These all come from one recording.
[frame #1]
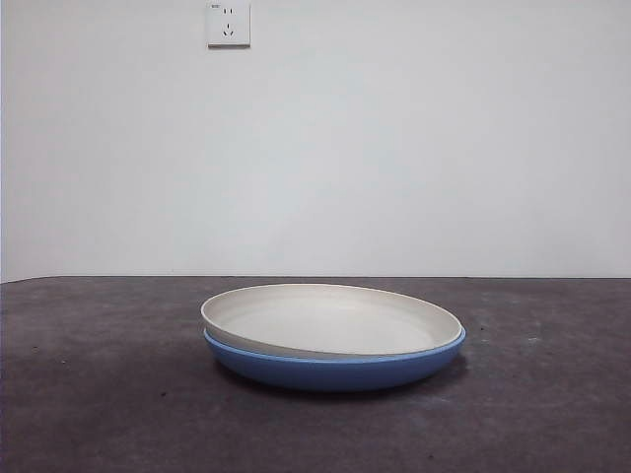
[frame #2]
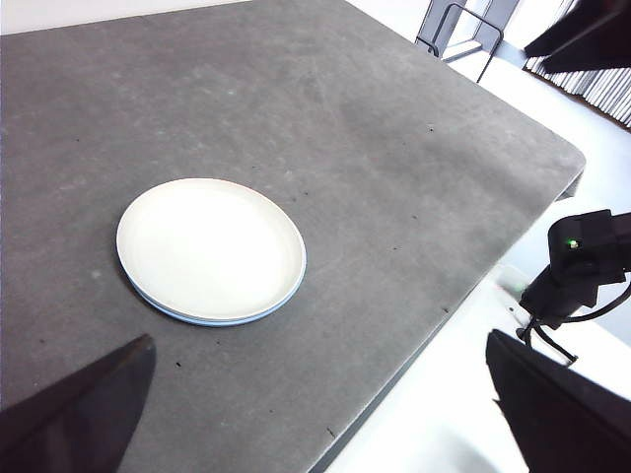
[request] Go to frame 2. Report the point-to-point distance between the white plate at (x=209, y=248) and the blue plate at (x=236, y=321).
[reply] ~105 millimeters
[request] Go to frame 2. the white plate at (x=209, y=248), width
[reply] ~210 millimeters
